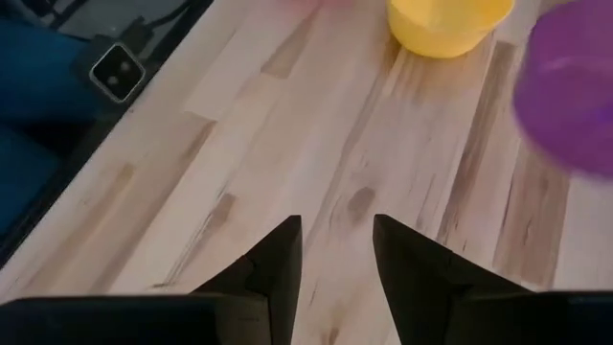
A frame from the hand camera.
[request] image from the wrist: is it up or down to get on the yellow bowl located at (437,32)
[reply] up
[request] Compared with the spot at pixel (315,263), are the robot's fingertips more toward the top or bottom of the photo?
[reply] top
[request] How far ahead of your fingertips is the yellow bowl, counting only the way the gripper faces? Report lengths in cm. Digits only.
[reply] 20.8
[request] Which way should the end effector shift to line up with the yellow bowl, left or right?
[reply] right
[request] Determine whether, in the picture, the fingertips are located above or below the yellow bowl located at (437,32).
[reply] below
